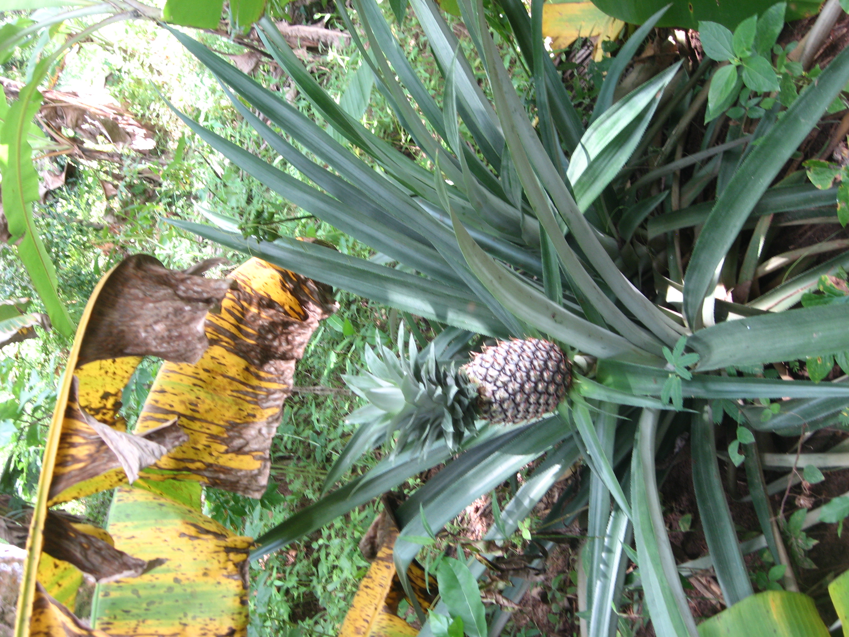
[INFO] width of the unripe pineapple located at column 455, row 392: 4.5 inches
[INFO] estimated depth of the pineapple crown located at column 412, row 397: 26.4 inches
[INFO] the unripe pineapple located at column 455, row 392 → the broad green leaf located at column 364, row 280 length: 8.7 inches
[INFO] the unripe pineapple located at column 455, row 392 actual length: 9.8 inches
[INFO] depth order the broad green leaf located at column 364, row 280 vs the unripe pineapple located at column 455, row 392 - farther: the broad green leaf
[INFO] the broad green leaf located at column 364, row 280 width across: 1.8 inches
